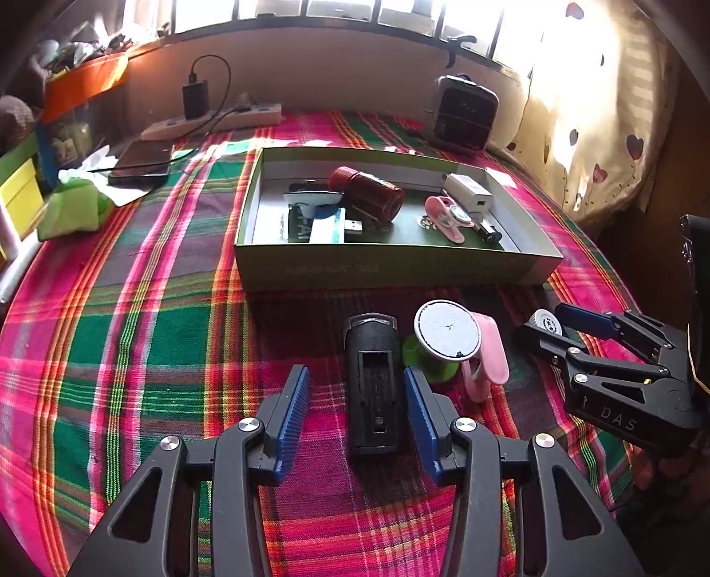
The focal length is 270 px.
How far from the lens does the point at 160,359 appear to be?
11.9 cm

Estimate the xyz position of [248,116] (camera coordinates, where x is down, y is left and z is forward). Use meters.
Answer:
(-0.301, 0.172, 0.346)

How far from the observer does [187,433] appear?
0.10 metres

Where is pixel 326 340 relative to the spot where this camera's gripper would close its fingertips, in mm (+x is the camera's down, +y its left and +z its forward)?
(-14, 15, 13)

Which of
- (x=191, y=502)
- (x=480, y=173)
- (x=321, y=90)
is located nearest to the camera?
(x=191, y=502)

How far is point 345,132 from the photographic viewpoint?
0.37 metres

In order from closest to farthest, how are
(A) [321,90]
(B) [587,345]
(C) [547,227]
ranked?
(B) [587,345], (C) [547,227], (A) [321,90]

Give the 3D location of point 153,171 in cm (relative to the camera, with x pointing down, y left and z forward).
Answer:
(-14.4, 22.2, 21.6)

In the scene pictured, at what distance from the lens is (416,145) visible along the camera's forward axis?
377 millimetres

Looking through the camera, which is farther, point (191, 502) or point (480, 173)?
point (480, 173)

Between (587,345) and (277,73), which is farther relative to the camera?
(277,73)

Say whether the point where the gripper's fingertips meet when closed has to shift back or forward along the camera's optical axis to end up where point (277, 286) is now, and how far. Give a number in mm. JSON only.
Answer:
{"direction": "forward", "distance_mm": 22}

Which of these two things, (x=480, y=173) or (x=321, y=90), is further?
(x=321, y=90)

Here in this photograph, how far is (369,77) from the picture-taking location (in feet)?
1.39

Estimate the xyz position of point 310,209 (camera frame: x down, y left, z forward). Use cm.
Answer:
(-6.8, 3.3, 19.3)

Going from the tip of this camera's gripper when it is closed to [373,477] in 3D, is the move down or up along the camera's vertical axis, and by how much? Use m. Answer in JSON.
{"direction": "down", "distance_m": 0.043}

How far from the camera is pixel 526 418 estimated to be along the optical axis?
12.7cm

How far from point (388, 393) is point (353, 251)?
73 mm

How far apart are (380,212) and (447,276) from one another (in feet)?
0.23

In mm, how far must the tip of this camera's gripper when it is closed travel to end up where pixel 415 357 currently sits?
34

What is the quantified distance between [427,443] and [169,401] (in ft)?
0.39

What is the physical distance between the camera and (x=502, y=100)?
1.511ft

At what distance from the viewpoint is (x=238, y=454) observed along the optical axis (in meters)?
0.06

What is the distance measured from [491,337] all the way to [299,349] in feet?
0.34

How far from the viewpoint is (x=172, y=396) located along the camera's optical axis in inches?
4.30

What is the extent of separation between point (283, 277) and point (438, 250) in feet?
0.29

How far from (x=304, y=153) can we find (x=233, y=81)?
39.4 centimetres
